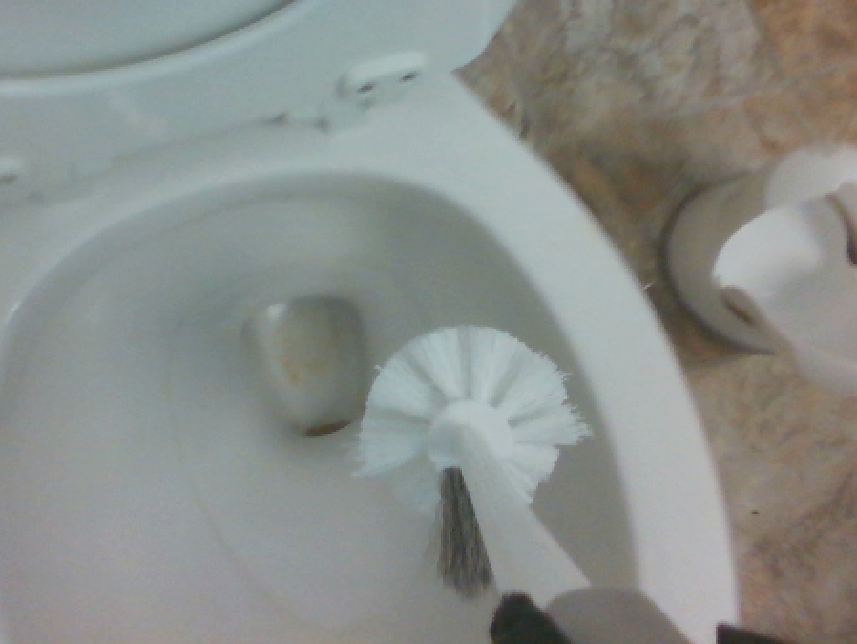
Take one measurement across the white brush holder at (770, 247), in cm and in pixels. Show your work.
Physical size ≈ 13.4 cm
Edges: (774, 160), (809, 379)
Size in the image = √((809 - 774)² + (379 - 160)²) = 222 px
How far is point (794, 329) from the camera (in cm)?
74.1
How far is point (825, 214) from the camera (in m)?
0.812
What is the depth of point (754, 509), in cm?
81.7
